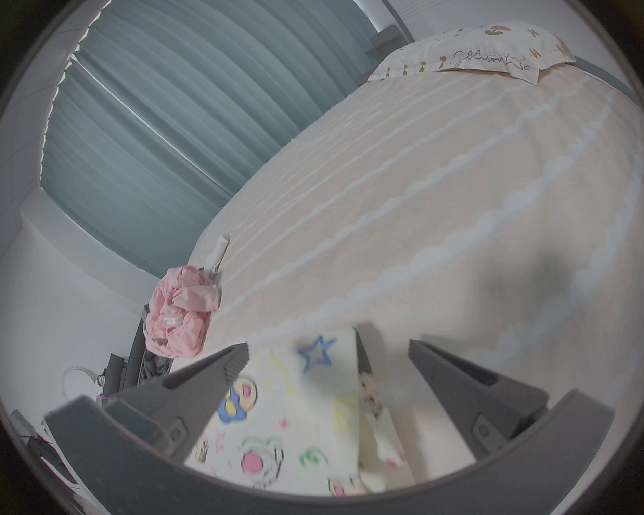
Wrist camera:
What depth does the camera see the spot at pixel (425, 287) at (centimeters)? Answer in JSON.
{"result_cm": 11.1}
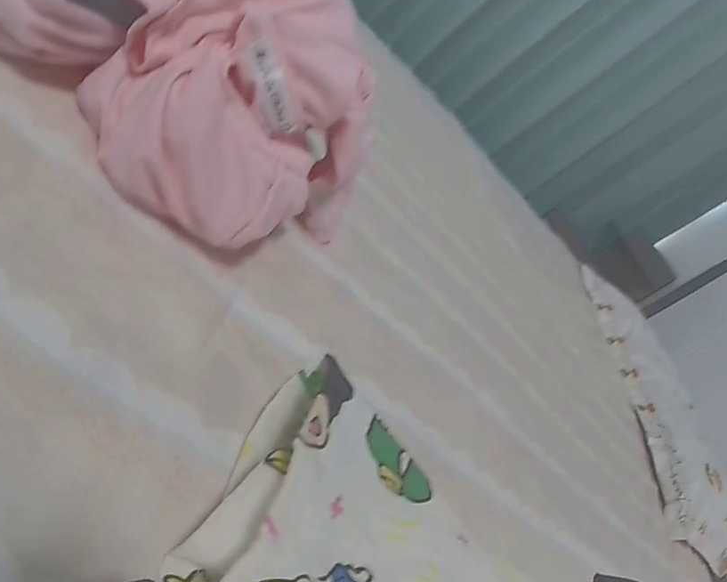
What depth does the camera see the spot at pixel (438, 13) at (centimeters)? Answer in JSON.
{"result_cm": 124.8}
